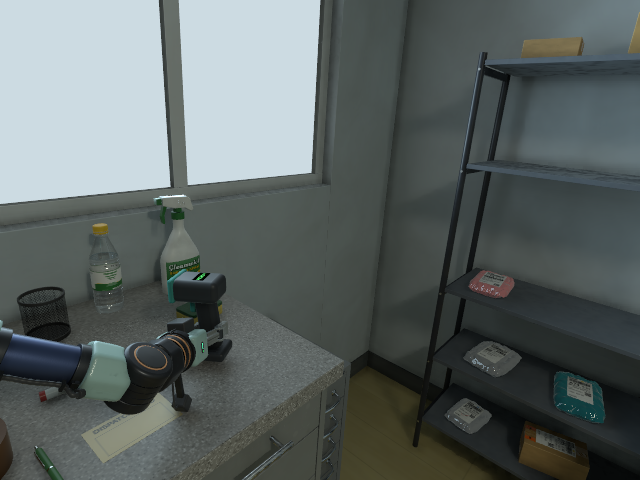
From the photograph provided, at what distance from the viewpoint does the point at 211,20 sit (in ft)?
3.675

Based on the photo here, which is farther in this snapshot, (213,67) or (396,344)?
(396,344)

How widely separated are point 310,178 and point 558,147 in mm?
946

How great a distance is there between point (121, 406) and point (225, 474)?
27.7 cm

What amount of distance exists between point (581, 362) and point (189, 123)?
1.697 meters

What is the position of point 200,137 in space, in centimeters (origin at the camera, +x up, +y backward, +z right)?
(31.9, -118.7, -37.2)

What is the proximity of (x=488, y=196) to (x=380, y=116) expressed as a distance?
596mm

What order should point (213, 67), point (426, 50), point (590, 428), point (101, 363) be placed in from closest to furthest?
point (101, 363) → point (213, 67) → point (590, 428) → point (426, 50)

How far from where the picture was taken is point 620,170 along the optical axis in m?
1.316

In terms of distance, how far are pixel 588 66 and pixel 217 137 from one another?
1.147 metres

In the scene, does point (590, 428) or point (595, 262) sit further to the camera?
point (595, 262)

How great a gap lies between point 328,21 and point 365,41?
18.8 centimetres

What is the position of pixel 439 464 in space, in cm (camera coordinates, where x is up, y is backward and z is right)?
(-96.8, -164.3, 51.5)

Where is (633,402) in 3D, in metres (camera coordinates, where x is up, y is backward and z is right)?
(-0.585, -1.373, 1.129)

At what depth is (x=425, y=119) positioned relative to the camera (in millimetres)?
1743

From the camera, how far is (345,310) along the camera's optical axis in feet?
6.387

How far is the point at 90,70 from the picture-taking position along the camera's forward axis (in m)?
0.926

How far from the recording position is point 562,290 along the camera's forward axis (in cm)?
150.8

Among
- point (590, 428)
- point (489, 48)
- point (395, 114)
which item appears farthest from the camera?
point (395, 114)

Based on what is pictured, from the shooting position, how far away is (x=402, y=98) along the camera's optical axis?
179.7 cm

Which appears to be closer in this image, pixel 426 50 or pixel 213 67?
pixel 213 67

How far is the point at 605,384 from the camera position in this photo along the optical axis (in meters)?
1.472

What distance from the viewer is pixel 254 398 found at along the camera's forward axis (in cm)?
68.2
